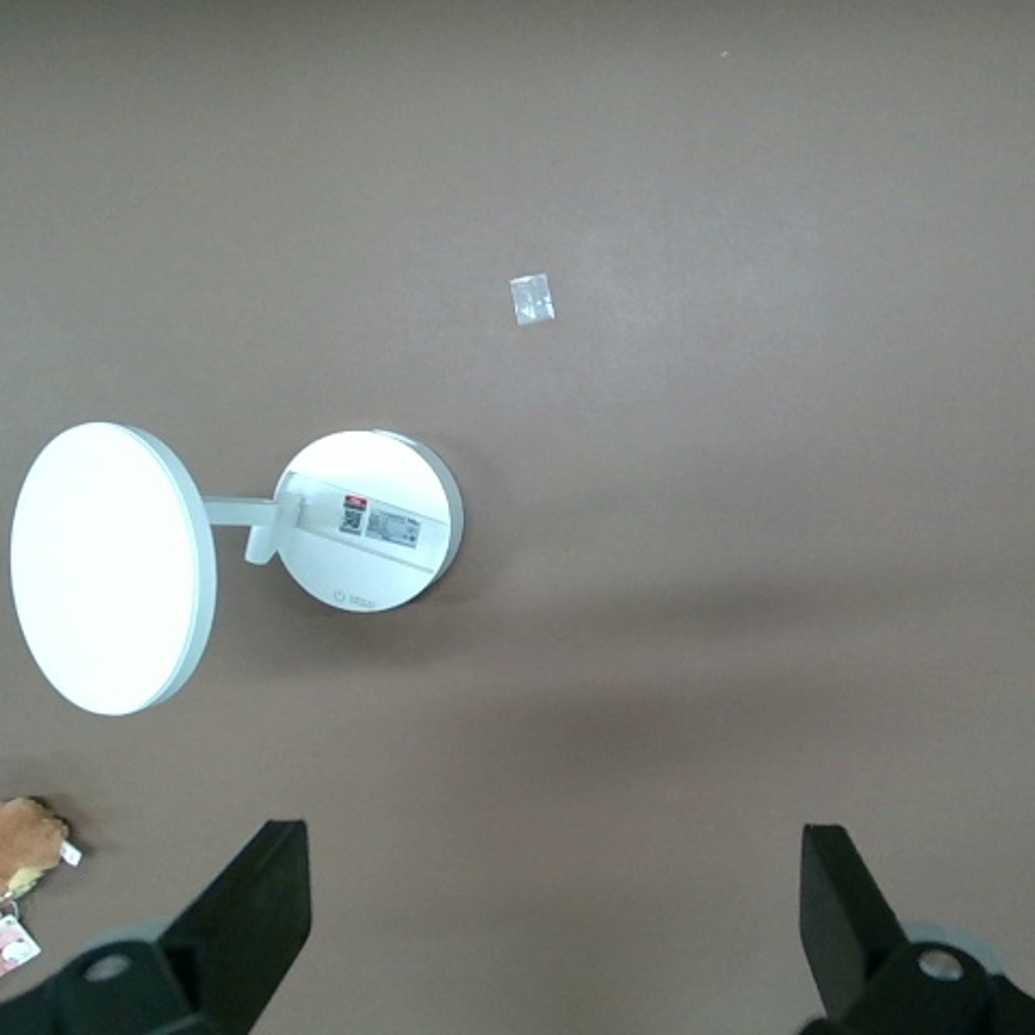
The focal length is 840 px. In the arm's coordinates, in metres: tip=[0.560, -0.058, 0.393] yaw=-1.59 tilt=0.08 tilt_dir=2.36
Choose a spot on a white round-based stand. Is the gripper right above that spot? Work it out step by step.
White round-based stand: at (367, 518)
Going straight down, the gripper lands at: (628, 532)
Gap right in the picture: about -0.166 m
Gap up in the picture: about 0.016 m
Picture right, in the arm's axes = (cos(yaw), sin(yaw)) = (cos(-1.59), sin(-1.59)) = (-0.019, -1.000)
Picture up, in the arm's axes = (-sin(yaw), cos(yaw)) = (1.000, -0.019)
Move = gap right * picture right + gap up * picture up = -0.166 * (-0.019, -1.000) + 0.016 * (1.000, -0.019) = (0.019, 0.166) m
Goal = tip + move = (0.560, -0.058) + (0.019, 0.166) = (0.579, 0.108) m
Distance to move = sqrt(0.019^2 + 0.166^2) = 0.167 m
Lined up (within 0.02 m)? 0.167 >= 0.02, so no
